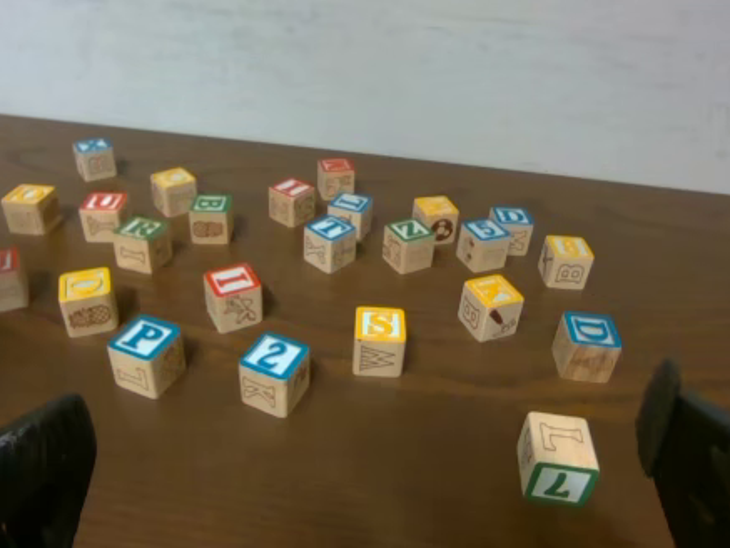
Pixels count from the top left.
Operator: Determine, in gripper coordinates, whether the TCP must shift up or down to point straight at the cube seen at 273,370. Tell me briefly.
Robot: Go down.
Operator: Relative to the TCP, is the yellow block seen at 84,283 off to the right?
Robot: no
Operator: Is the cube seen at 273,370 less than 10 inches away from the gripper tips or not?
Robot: yes
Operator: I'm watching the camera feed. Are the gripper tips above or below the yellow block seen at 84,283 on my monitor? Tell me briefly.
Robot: The gripper tips appear below the yellow block seen at 84,283 in the frame.
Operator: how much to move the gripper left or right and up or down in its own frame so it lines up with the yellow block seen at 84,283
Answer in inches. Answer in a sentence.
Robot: Move the gripper 7.0 inches to the left and 3.6 inches down.
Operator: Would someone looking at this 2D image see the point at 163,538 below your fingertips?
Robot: Yes.
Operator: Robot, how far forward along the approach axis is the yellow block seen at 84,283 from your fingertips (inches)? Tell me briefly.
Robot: 8.9 inches.
